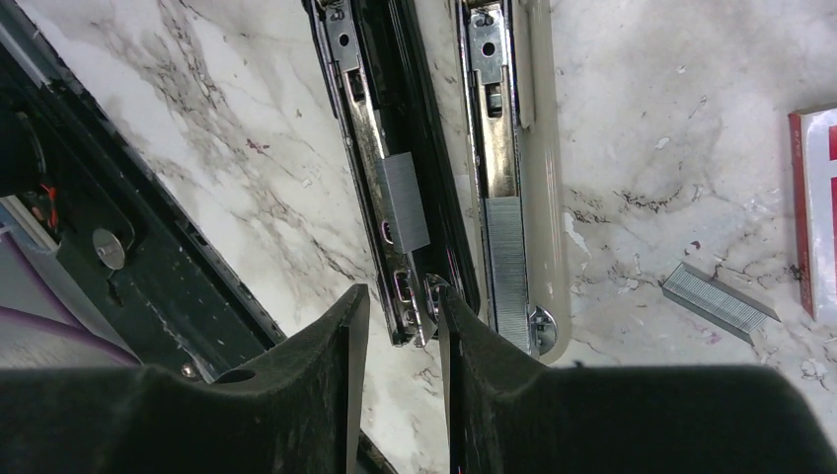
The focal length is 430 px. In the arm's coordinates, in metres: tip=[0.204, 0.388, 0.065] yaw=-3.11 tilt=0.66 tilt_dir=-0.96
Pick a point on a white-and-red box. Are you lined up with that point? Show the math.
White-and-red box: pixel (811, 120)
Going straight down, the gripper lands at: (436, 263)
Offset right in the picture ≈ 0.113 m
Offset up in the picture ≈ 0.057 m
Picture right, in the arm's axes = (cos(yaw), sin(yaw)) = (cos(-3.11), sin(-3.11)) = (-1.000, -0.032)
Picture up, in the arm's axes = (-sin(yaw), cos(yaw)) = (0.032, -1.000)
Move = offset right × picture right + offset up × picture up = 0.113 × (-1.000, -0.032) + 0.057 × (0.032, -1.000) = (-0.111, -0.061) m
New position = tip + move = (0.204, 0.388) + (-0.111, -0.061) = (0.093, 0.327) m
Length of the move = √((-0.111)² + (-0.061)²) = 0.127 m
Lined up (within 0.02 m)? 0.127 ≥ 0.02, so no
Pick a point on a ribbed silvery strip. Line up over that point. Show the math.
Ribbed silvery strip: pixel (503, 212)
Going straight down, the gripper lands at: (436, 263)
Offset right in the picture ≈ 0.028 m
Offset up in the picture ≈ 0.026 m
Picture right, in the arm's axes = (cos(yaw), sin(yaw)) = (cos(-3.11), sin(-3.11)) = (-1.000, -0.032)
Picture up, in the arm's axes = (-sin(yaw), cos(yaw)) = (0.032, -1.000)
Move = offset right × picture right + offset up × picture up = 0.028 × (-1.000, -0.032) + 0.026 × (0.032, -1.000) = (-0.027, -0.027) m
New position = tip + move = (0.204, 0.388) + (-0.027, -0.027) = (0.177, 0.361) m
Length of the move = √((-0.027)² + (-0.027)²) = 0.038 m
Lined up already (within 0.02 m)? 0.038 ≥ 0.02, so no
